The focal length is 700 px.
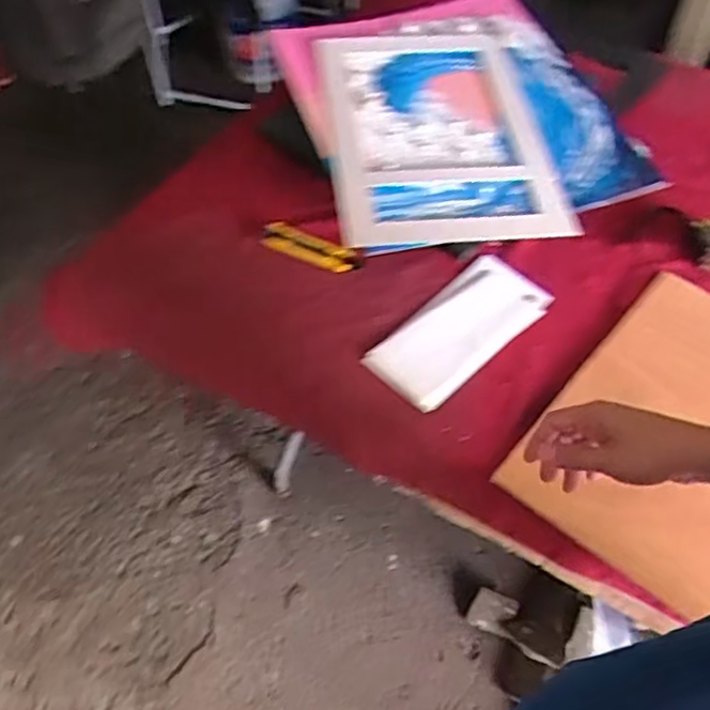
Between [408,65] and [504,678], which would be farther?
[504,678]

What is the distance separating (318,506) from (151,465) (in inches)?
15.73

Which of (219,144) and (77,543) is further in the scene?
(77,543)

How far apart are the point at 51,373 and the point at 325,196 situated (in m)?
1.040

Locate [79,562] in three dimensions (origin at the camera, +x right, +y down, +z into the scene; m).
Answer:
(-0.580, 0.438, 1.482)

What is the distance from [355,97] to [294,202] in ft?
0.597

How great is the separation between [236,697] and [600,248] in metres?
1.048

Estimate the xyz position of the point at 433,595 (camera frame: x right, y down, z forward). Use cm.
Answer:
(16.2, 49.6, 145.4)

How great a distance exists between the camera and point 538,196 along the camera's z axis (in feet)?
2.963

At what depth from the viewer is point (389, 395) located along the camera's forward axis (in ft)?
2.726

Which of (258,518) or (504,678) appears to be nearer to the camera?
(504,678)

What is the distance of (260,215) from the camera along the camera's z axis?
979 mm

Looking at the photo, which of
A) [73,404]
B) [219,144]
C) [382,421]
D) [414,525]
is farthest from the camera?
[73,404]

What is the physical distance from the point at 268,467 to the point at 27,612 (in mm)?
564

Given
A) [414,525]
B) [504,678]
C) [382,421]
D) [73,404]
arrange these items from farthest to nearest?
[73,404] > [414,525] > [504,678] > [382,421]

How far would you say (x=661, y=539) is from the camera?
746 mm

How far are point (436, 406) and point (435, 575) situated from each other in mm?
765

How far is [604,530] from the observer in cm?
75.6

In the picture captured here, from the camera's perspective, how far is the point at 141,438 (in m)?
1.658

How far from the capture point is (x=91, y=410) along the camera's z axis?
167.0cm

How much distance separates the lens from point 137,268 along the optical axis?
92.1 cm

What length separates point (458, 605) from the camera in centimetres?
144.3

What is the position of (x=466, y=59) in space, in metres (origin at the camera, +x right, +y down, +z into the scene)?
(0.174, -0.460, 1.095)
